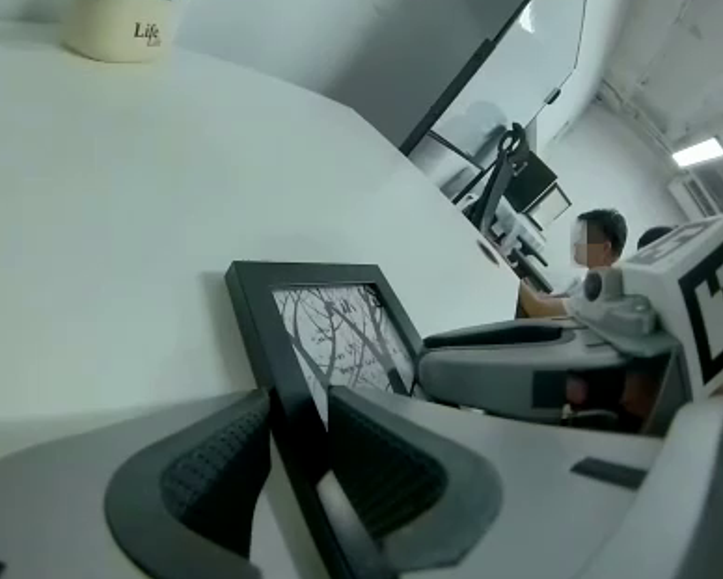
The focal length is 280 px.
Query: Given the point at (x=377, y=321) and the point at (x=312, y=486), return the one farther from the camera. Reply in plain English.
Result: The point at (x=377, y=321) is the farther one.
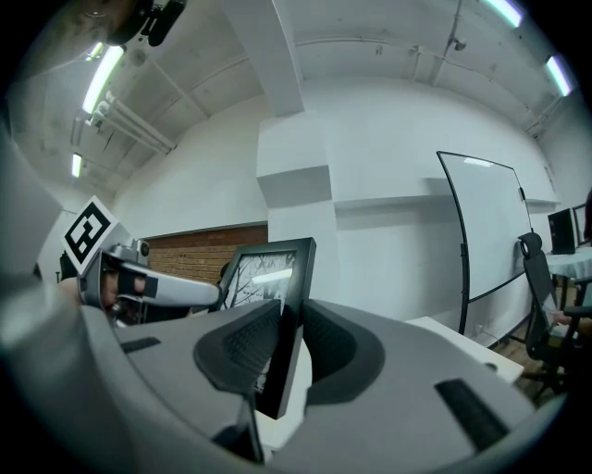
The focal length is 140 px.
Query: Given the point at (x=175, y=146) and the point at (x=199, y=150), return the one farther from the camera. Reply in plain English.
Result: The point at (x=175, y=146) is the farther one.
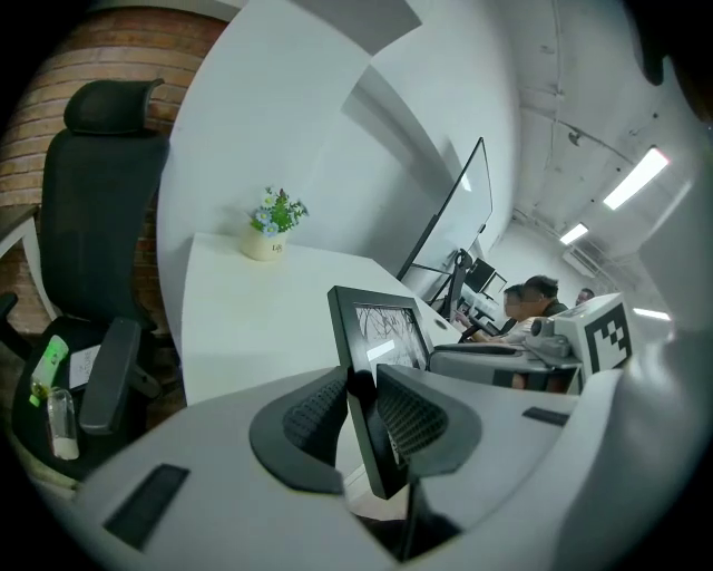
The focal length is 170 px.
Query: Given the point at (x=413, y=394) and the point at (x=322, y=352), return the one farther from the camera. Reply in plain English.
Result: The point at (x=322, y=352) is the farther one.
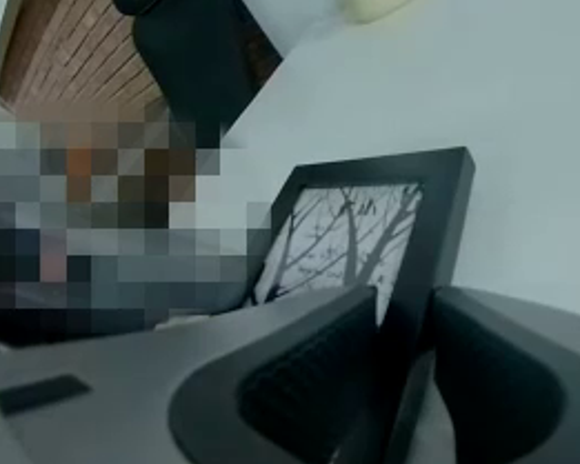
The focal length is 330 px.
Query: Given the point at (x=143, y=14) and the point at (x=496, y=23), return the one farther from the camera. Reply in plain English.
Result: The point at (x=143, y=14) is the farther one.
